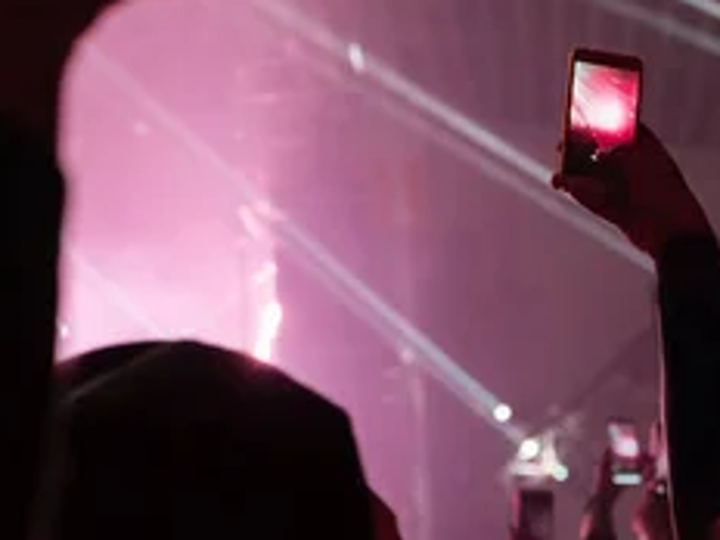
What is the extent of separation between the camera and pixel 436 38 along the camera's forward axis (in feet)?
39.5

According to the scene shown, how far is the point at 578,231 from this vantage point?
49.1 feet

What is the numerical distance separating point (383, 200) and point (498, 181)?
1.15 m

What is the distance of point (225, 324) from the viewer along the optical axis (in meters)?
14.6

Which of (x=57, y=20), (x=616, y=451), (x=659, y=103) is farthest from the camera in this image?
(x=659, y=103)

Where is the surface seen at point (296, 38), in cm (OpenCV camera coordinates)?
(-48, -176, 1222)

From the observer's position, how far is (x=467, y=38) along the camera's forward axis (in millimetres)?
11972

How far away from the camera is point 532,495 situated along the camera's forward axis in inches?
171

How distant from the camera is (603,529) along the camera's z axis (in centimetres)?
448

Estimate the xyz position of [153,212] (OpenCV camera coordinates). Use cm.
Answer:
(-192, -53, 1492)

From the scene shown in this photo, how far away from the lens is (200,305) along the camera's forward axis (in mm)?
14871

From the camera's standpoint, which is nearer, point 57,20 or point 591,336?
point 57,20

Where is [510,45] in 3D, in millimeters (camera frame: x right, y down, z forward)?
(1100, -1665, 12066)

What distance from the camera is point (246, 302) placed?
47.3 ft

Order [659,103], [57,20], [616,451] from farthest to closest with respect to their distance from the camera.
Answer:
[659,103]
[616,451]
[57,20]

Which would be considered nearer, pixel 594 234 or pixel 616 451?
pixel 616 451

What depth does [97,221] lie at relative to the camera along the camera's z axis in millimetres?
14794

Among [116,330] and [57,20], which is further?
[116,330]

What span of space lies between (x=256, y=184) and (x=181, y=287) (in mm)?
1270

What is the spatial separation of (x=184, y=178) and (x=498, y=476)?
3.86 m

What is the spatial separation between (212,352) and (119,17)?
1192 cm

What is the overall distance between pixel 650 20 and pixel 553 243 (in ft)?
13.6

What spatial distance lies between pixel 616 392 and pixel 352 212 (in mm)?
2710
